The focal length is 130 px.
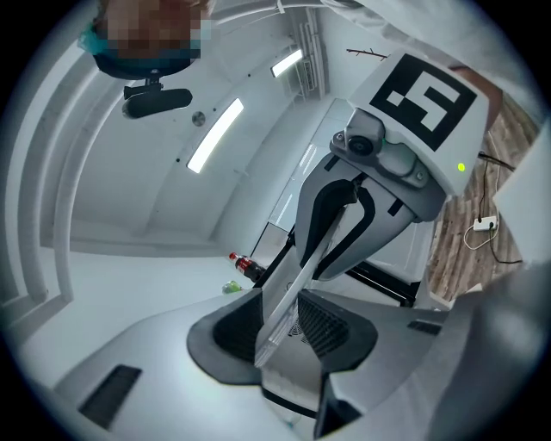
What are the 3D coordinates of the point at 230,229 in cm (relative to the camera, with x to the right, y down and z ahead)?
(-111.1, 17.3, 297.0)

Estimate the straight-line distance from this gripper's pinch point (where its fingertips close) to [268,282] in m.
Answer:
0.266

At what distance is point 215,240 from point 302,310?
3.315m

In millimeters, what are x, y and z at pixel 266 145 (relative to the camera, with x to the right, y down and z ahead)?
(-268, -1912, 2939)

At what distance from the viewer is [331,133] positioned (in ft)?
9.081

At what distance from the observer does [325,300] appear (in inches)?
2.99

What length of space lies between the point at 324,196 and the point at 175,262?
183.3 cm

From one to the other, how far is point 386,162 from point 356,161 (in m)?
0.024

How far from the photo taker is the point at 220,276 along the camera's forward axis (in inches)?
63.18

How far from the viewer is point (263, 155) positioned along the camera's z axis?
293.9 cm

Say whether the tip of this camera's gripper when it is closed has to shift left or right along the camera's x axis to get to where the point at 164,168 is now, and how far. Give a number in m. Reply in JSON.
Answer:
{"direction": "left", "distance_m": 1.611}

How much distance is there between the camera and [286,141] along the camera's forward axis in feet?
9.517

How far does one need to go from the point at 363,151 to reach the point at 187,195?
2640 millimetres

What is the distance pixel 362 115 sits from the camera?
7.0cm

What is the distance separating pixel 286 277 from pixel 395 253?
41.7cm

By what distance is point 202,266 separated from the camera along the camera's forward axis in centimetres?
159.4

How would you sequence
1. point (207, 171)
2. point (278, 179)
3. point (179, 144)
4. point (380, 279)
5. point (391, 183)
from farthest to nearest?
point (278, 179) → point (207, 171) → point (179, 144) → point (380, 279) → point (391, 183)

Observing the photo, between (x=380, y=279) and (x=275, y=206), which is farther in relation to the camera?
(x=275, y=206)

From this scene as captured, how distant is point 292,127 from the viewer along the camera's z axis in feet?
9.504

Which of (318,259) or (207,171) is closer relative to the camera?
(318,259)

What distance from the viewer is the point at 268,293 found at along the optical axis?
0.388 m

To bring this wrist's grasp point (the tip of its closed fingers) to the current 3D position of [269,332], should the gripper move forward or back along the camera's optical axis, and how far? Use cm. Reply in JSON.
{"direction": "back", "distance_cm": 3.4}

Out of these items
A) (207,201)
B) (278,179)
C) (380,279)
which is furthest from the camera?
(278,179)

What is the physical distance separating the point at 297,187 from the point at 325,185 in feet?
9.429

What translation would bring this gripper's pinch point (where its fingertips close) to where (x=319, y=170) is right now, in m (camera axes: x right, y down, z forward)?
(0.032, -0.102, 0.006)

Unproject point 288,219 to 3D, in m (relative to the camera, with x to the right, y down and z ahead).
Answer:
(0.254, -0.067, 2.851)

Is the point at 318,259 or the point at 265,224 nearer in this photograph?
the point at 318,259
